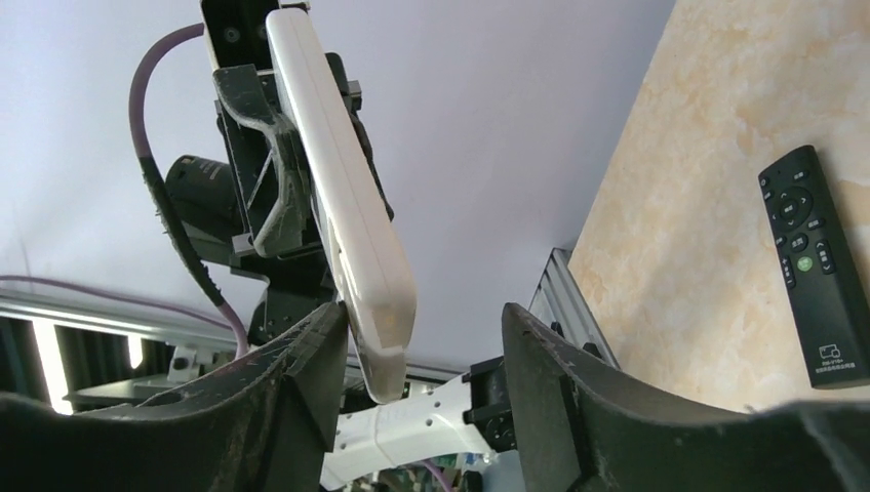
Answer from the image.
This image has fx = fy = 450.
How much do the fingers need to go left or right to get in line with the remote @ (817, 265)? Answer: right by 9.1 in
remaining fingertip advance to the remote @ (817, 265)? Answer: 3.2 in
